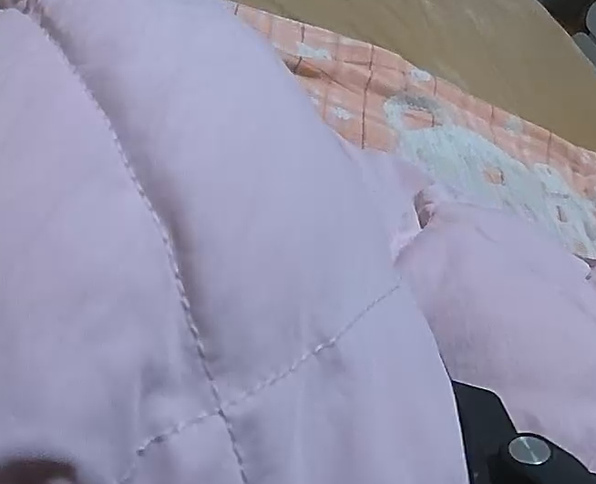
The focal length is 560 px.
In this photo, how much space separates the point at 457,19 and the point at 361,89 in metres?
0.481

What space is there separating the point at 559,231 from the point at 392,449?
54.1 centimetres

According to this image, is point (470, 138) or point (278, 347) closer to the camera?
point (278, 347)

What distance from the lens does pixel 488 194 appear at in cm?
53.1

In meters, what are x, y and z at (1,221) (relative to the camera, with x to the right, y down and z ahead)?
(-0.032, -0.002, 0.055)

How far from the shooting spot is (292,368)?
0.065 metres

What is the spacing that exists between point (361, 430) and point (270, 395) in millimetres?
13

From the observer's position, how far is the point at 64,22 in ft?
0.227

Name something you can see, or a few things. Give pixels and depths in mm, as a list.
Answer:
- puffy pink jacket [46,267]: 55 mm

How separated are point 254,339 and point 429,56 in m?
0.727

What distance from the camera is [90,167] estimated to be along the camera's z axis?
61 millimetres

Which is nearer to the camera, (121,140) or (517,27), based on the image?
(121,140)

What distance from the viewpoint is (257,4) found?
622 millimetres

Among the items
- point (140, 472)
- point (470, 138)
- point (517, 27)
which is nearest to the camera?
point (140, 472)

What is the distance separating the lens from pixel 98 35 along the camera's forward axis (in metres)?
0.068

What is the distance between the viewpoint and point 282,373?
64mm

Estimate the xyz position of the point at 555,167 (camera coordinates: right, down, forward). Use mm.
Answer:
(309, -87, 620)

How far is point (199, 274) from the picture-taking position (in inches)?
2.40
